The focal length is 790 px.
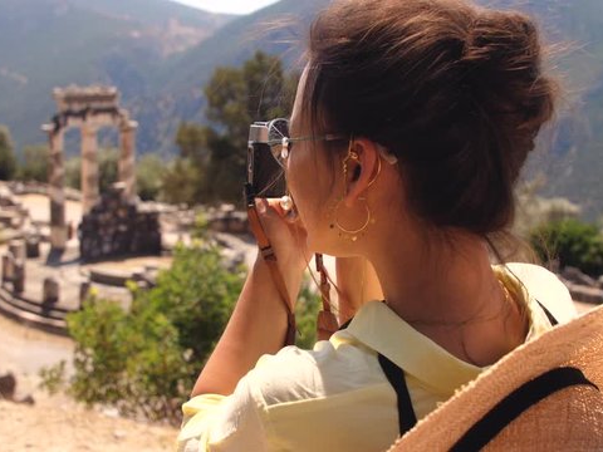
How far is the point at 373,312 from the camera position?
1.35m

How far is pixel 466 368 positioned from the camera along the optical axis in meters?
1.29

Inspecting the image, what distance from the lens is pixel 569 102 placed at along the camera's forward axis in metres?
1.61

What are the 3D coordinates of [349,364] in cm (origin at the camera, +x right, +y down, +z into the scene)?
(7, 22, 123)

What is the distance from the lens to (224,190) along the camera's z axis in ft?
95.6

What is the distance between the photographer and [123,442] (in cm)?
577

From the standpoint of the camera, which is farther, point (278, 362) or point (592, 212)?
point (592, 212)

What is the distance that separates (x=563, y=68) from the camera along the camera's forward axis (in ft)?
5.32

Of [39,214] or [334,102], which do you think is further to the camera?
[39,214]

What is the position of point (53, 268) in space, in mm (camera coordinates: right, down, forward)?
(-6409, 1087, 20407)

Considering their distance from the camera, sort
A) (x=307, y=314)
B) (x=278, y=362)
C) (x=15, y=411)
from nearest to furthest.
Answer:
1. (x=278, y=362)
2. (x=15, y=411)
3. (x=307, y=314)

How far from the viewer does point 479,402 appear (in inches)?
46.0

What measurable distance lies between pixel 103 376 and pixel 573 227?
15.9m

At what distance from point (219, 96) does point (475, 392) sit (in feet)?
92.5

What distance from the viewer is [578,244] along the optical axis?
21.4 meters

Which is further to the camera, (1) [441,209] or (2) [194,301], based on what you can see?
(2) [194,301]

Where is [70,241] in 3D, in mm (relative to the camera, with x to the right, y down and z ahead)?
(-6912, 471, 23696)

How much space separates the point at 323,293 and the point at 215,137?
28.0 metres

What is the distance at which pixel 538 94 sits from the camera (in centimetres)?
144

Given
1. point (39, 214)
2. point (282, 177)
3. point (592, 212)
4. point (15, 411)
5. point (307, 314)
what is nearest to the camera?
point (282, 177)

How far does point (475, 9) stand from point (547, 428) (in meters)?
0.73

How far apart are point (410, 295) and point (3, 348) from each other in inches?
552

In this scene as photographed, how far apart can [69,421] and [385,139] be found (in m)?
5.28
